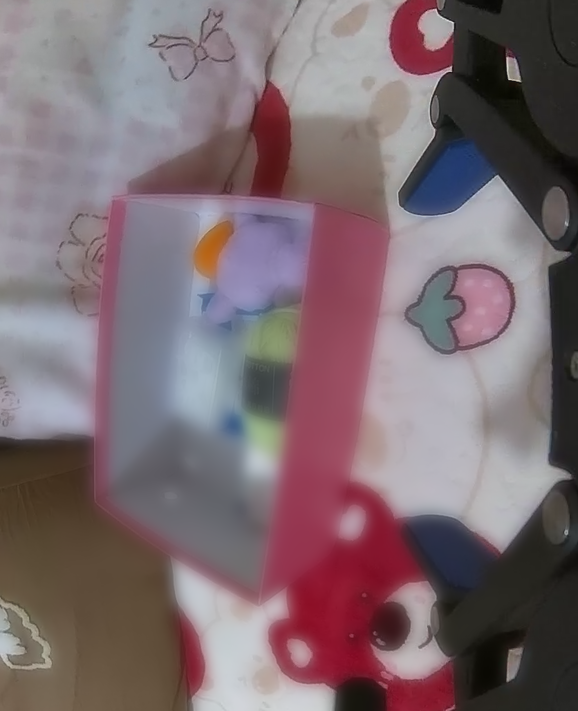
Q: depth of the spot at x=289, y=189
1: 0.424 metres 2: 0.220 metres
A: 1
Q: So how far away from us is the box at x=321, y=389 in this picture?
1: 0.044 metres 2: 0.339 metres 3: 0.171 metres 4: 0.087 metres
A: 2
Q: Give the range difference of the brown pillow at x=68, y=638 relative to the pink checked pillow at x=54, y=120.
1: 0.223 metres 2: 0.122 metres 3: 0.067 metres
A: 2
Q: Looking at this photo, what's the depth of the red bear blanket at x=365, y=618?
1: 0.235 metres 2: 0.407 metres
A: 2
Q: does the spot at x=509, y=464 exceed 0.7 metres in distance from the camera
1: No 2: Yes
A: 1
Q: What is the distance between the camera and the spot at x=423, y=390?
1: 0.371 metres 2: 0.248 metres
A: 1
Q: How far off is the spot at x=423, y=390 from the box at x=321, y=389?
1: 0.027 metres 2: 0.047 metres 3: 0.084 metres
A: 3
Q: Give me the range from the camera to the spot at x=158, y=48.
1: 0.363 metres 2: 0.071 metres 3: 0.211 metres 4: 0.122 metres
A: 1
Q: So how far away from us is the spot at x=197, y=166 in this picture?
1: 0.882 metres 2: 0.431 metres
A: 2
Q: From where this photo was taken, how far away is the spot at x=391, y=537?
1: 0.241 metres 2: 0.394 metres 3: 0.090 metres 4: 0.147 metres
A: 2
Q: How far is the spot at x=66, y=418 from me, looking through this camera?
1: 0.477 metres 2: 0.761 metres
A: 1
